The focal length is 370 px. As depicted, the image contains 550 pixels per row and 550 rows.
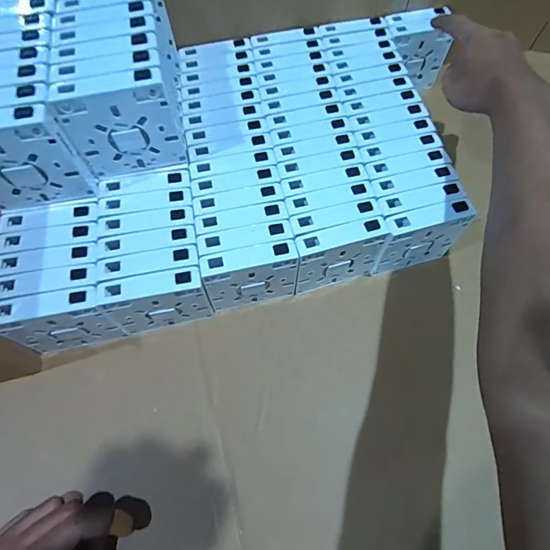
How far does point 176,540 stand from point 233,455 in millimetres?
76

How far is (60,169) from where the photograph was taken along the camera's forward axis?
305 millimetres

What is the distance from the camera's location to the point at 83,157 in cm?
32.4

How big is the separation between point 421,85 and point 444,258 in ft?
0.89

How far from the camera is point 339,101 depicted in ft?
1.30

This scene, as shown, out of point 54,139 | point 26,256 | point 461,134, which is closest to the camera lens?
point 54,139

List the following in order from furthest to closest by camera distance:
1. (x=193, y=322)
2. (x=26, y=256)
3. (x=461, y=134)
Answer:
1. (x=461, y=134)
2. (x=193, y=322)
3. (x=26, y=256)

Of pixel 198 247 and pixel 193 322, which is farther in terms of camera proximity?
pixel 193 322

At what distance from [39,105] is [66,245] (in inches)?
4.41

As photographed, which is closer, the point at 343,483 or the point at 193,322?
the point at 343,483

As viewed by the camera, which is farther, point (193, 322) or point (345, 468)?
point (193, 322)

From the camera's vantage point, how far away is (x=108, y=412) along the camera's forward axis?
345 mm

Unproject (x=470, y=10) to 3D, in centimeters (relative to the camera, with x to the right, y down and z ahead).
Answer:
(28.3, -38.1, 52.8)

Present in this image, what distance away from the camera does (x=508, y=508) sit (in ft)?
0.56

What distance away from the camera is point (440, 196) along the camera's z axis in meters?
0.35

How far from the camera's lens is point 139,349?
1.211 feet

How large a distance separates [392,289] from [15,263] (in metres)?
0.36

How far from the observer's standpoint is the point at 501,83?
30.6cm

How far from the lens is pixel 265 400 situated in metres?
0.35

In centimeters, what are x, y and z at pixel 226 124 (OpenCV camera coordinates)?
(-5.1, -15.8, 38.3)

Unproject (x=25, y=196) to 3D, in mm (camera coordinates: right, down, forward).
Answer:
(-222, -70, 325)

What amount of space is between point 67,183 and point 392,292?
33.3 centimetres
